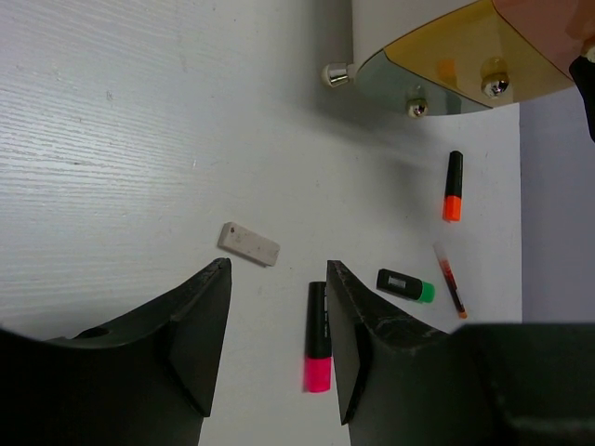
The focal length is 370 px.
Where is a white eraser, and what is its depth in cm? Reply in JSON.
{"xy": [238, 241], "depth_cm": 30.0}
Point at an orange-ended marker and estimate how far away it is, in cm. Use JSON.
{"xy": [453, 194], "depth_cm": 53.0}
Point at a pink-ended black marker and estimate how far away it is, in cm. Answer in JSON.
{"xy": [319, 352], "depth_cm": 34.7}
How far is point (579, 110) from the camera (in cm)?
71.1
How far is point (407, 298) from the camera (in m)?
0.47
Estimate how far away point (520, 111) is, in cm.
78.5
